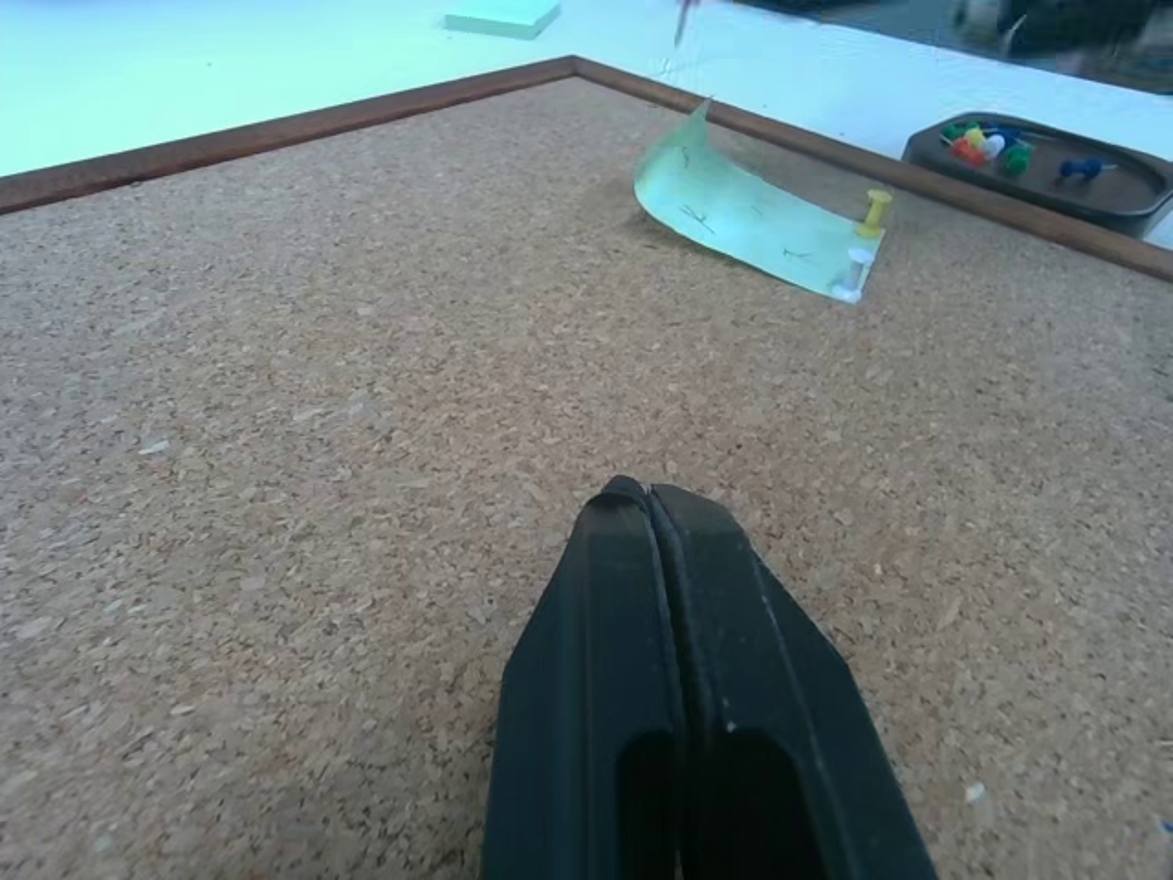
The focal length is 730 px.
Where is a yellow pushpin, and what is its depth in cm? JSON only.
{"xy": [875, 208], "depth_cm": 20.8}
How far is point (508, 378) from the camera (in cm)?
14.6
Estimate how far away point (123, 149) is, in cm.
23.1
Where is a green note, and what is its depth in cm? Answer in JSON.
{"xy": [750, 208], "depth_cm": 21.5}
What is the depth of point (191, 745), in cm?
8.7
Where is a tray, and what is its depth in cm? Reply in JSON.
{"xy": [1047, 162], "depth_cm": 27.7}
